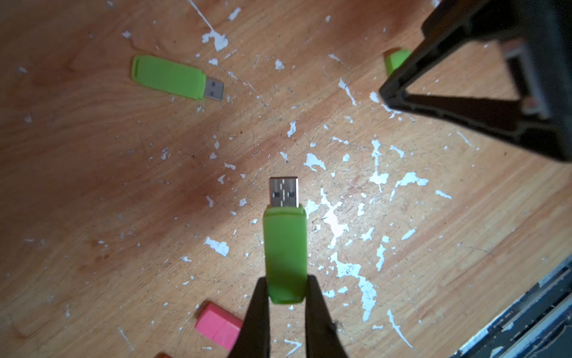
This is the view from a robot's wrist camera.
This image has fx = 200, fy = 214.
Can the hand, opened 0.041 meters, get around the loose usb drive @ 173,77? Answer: yes
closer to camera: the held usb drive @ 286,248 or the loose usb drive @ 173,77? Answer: held usb drive
